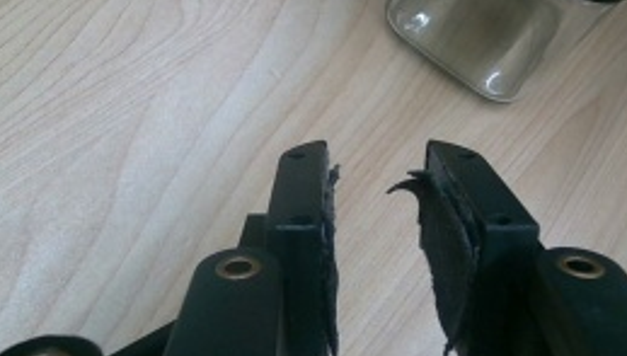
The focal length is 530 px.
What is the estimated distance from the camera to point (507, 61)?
19.2 centimetres

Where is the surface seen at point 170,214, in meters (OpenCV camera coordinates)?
(-0.049, 0.013, 0.182)

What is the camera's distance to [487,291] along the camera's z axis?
76 millimetres

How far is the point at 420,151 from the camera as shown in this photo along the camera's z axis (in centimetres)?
20.7

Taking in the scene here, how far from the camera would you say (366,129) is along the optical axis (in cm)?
20.7

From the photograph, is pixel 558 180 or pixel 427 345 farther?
pixel 558 180

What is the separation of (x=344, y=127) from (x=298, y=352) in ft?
0.44

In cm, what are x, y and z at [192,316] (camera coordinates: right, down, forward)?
(-1.5, 1.7, 6.5)

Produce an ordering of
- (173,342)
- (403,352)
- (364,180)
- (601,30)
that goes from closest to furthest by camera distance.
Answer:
1. (173,342)
2. (403,352)
3. (364,180)
4. (601,30)

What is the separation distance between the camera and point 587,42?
24.2 cm

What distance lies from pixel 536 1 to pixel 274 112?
0.10 metres

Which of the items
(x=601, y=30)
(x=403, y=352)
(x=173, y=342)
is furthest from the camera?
(x=601, y=30)

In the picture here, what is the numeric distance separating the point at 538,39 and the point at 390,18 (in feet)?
0.21

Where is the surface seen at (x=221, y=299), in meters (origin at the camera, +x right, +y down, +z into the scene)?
(-0.012, 0.016, 0.068)

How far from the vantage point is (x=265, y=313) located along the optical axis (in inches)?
2.57

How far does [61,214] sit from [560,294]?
0.523 feet

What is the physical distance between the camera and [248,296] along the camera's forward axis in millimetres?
69

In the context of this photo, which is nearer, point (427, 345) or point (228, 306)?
point (228, 306)

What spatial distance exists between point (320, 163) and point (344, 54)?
0.13 meters

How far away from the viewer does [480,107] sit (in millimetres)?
219

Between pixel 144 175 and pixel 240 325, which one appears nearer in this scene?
pixel 240 325

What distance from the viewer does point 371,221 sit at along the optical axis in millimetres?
192
